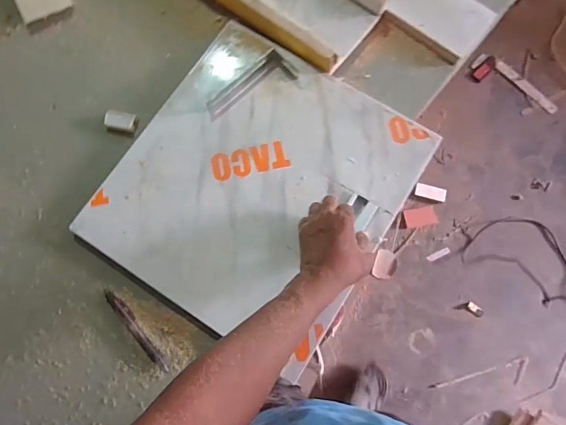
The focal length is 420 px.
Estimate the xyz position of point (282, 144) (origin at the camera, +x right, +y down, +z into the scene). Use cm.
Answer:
(-0.2, -10.3, 63.2)

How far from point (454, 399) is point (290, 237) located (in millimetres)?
1066

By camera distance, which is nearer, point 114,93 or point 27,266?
point 27,266

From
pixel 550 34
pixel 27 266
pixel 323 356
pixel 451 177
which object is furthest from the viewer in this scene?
pixel 550 34

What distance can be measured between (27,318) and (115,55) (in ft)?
1.434

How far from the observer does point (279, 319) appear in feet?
1.390

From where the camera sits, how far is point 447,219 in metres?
1.479

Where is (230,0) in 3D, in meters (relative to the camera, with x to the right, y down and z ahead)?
(-0.089, -0.354, 0.698)

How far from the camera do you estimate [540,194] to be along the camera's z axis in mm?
1514

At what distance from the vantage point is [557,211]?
1496 mm

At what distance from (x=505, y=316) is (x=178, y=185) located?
4.012 ft

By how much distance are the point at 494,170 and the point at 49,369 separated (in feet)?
4.895

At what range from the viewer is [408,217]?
57.73 inches

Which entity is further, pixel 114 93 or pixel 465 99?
pixel 465 99

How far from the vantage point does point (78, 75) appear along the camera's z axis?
688 mm

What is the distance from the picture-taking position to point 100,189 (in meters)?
0.610

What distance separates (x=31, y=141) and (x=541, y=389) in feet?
5.159

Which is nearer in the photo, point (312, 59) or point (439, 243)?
point (312, 59)

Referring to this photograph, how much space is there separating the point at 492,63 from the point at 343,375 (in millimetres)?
1311

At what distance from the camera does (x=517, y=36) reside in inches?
68.46

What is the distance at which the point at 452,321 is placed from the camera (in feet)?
4.583

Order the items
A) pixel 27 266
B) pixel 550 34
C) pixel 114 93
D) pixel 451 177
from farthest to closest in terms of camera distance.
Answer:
pixel 550 34 → pixel 451 177 → pixel 114 93 → pixel 27 266

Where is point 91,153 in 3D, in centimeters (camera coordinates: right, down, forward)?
(-30.0, -9.3, 64.4)
